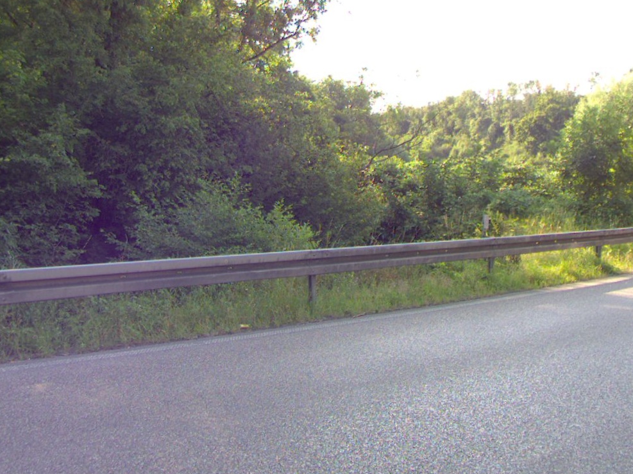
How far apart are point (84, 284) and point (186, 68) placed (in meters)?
9.54

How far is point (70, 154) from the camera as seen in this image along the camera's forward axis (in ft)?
40.3

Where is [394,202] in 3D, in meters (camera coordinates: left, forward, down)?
(-2.68, 22.94, -1.20)

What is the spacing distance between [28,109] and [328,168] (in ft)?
32.3

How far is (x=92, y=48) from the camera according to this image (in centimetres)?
1403

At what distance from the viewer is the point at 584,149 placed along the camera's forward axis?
67.2ft

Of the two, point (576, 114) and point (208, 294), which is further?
point (576, 114)

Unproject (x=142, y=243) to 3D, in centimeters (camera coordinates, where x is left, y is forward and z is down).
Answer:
(334, 1177, 12)

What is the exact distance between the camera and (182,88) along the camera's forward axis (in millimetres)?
14799

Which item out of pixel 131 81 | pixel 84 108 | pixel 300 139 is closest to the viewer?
pixel 131 81

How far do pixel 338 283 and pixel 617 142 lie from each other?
47.3 ft

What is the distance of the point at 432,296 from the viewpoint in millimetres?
9226

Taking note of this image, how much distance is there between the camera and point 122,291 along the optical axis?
678 centimetres

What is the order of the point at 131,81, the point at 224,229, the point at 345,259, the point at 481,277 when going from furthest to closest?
the point at 131,81 > the point at 224,229 > the point at 481,277 > the point at 345,259

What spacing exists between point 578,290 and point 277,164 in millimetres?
11139

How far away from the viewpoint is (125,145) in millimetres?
13970

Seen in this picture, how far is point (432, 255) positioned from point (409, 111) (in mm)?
16947

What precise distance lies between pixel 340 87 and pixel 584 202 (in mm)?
10185

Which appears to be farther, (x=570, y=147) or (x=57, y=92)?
(x=570, y=147)

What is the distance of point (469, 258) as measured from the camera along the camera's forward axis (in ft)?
36.2

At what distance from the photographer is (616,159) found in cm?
2047

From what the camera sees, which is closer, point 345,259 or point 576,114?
point 345,259

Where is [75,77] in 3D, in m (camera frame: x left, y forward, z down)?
(5.43, 13.43, -3.46)
